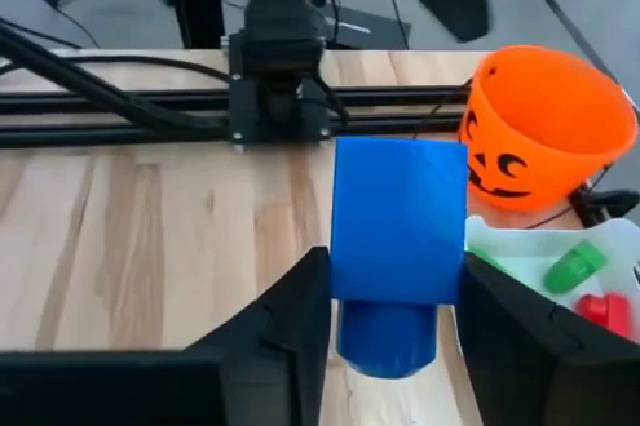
1. How big is the blue brick along its longest side?
around 2.2in
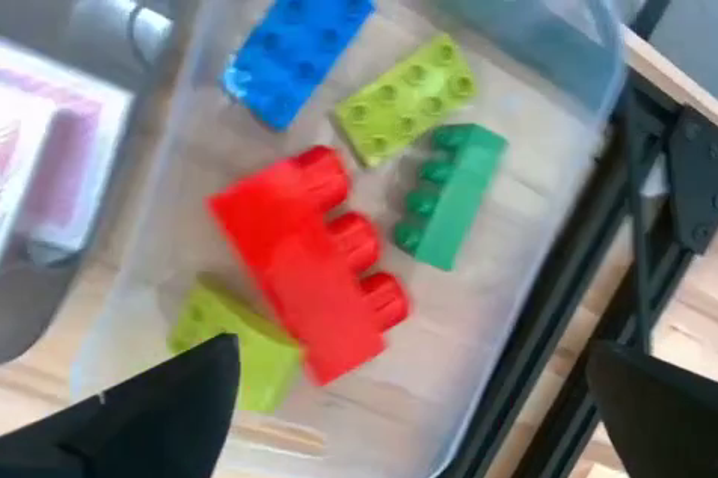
2. How big is the green brick located at (450, 187) along its longest side?
around 2.5in
